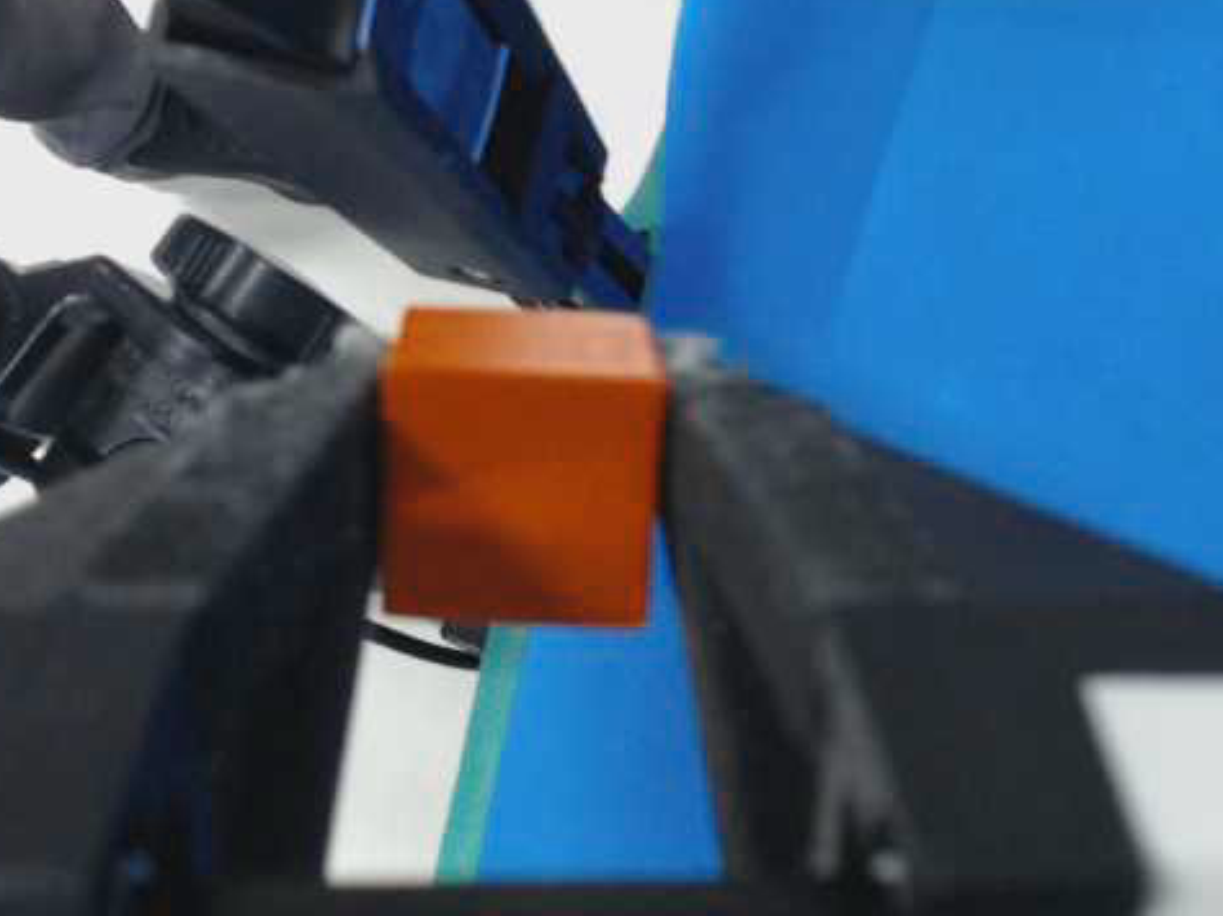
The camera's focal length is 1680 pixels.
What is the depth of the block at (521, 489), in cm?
15.3
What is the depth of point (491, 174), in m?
0.248
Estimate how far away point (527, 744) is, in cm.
39.0
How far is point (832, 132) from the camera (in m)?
0.412
